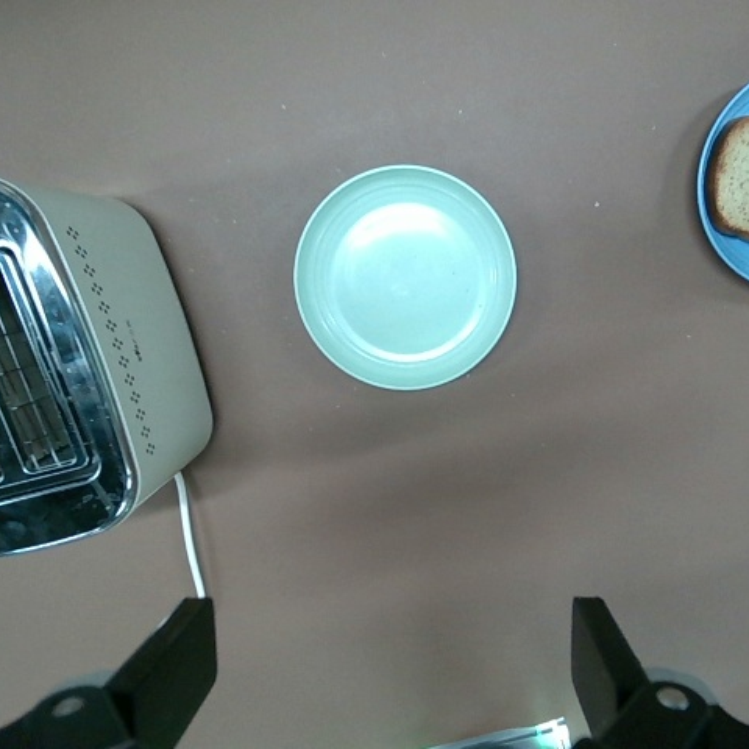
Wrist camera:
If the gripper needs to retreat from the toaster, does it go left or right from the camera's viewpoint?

Right.

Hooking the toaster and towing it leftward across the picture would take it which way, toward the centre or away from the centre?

Away from the centre.

